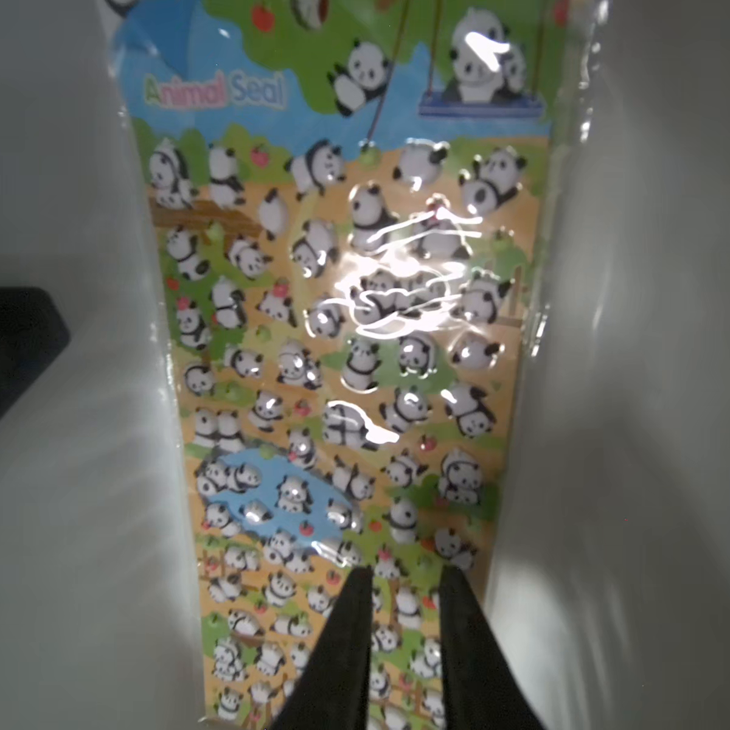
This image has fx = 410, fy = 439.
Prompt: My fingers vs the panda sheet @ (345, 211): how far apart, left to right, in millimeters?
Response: Left 14 millimeters

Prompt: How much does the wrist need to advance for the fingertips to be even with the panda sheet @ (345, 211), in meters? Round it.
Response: 0.02 meters

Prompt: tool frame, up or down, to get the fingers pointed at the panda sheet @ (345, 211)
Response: Up

